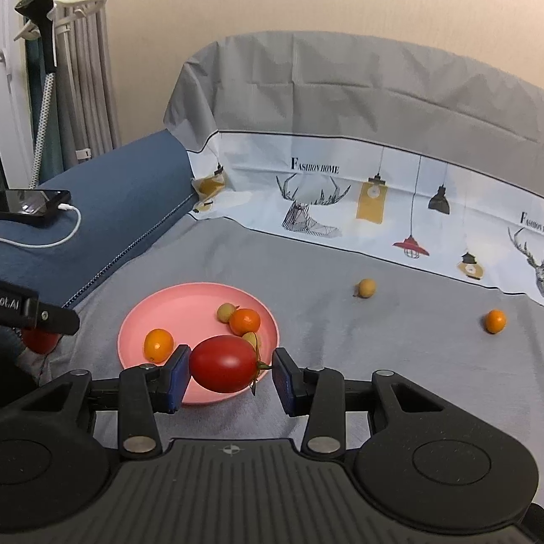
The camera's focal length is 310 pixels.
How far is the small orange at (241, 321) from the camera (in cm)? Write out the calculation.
True span ≈ 3.9 cm
Edges: (229, 325), (259, 317)
Apparent span = sqrt((259 - 229)^2 + (325 - 317)^2) = 31 px
Distance from the camera = focal length * true span / apparent span = 310 * 3.9 / 31 = 39.0 cm
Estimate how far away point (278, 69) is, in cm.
58.8
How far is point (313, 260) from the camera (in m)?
0.531
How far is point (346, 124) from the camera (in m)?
0.579
